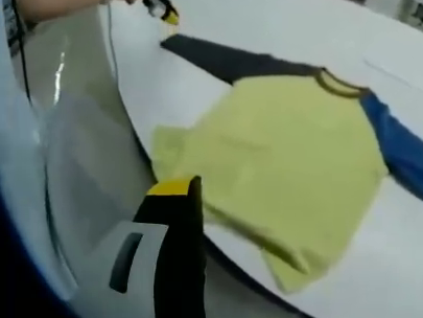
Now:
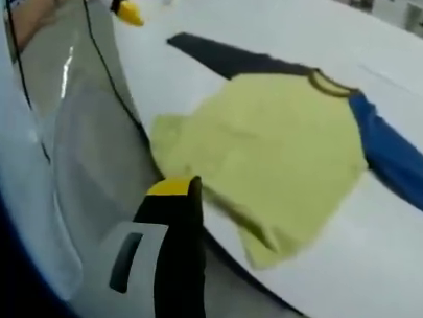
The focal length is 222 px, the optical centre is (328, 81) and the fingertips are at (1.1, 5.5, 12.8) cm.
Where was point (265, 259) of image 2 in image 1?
[295, 282]
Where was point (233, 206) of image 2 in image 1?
[253, 229]
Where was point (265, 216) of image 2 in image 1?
[290, 237]
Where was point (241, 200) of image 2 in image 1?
[261, 222]
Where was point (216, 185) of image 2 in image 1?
[230, 207]
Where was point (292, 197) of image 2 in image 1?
[315, 212]
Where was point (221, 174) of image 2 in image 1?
[234, 194]
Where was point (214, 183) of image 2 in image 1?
[227, 205]
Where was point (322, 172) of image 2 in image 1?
[342, 181]
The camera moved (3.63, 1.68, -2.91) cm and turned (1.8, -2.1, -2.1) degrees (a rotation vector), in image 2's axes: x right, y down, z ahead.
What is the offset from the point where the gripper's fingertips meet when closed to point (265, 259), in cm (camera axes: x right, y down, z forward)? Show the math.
In image 1: (295, 282)
Lens distortion: too large to triangulate
Depth ~ 19.7 cm
Right of the camera ~ -7.6 cm
Down from the camera ~ 21.7 cm
Offset = (right, down, depth) - fingertips = (-7.6, 21.7, 19.7) - (1.1, 5.5, 12.8) = (-8.7, 16.2, 6.9) cm
Would the fingertips close on that exact spot? no
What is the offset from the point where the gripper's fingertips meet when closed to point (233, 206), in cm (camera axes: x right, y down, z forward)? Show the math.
In image 1: (253, 229)
Lens distortion: too large to triangulate
Depth ~ 23.3 cm
Right of the camera ~ -12.2 cm
Down from the camera ~ 16.1 cm
Offset = (right, down, depth) - fingertips = (-12.2, 16.1, 23.3) - (1.1, 5.5, 12.8) = (-13.3, 10.6, 10.5) cm
Would the fingertips close on that exact spot? no
